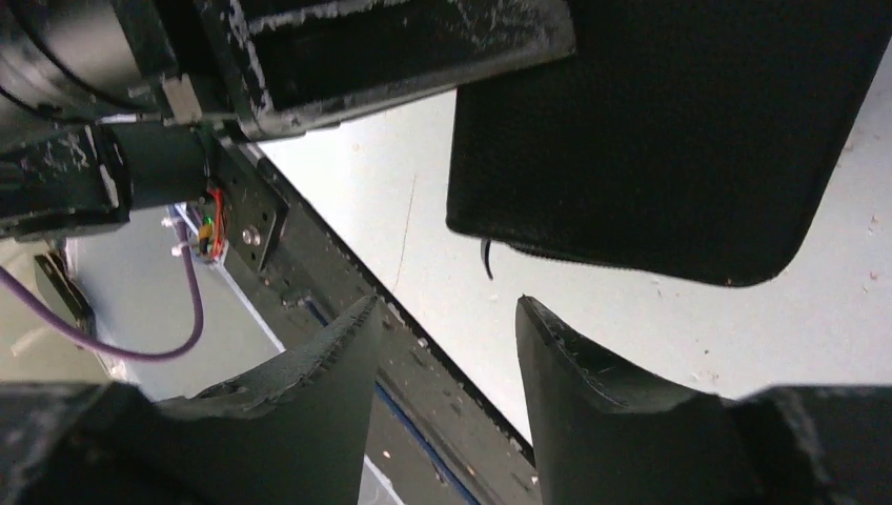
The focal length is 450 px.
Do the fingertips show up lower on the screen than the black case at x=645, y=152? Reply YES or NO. YES
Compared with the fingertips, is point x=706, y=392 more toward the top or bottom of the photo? Bottom
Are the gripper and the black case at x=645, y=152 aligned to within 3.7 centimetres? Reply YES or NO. NO
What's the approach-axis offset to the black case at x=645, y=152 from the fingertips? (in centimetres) Approx. 1.7 centimetres
